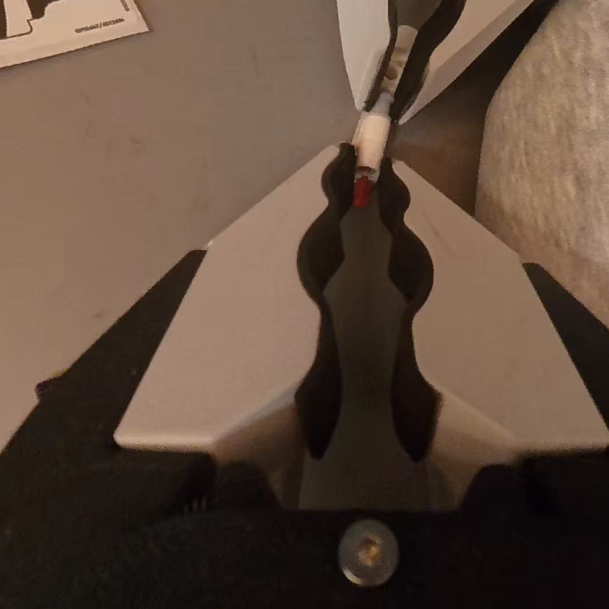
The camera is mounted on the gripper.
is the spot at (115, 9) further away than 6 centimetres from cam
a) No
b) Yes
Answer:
b
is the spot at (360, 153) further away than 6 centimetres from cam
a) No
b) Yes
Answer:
b
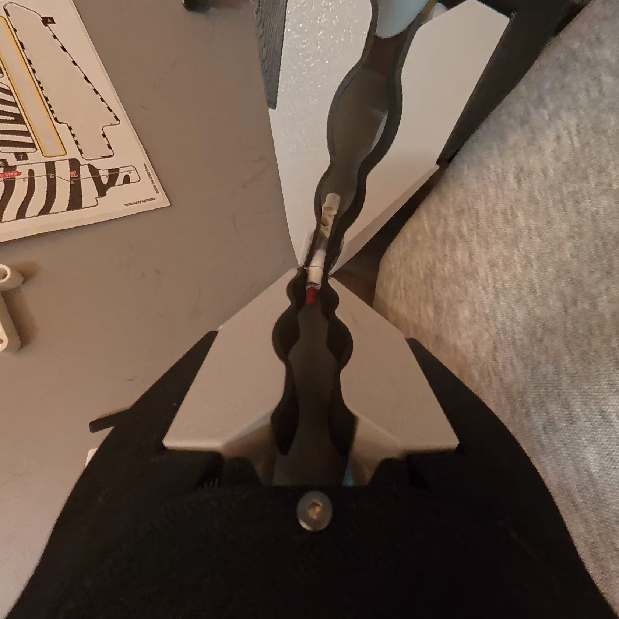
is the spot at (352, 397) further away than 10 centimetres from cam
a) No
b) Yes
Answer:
a
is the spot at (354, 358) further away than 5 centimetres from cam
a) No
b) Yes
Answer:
b
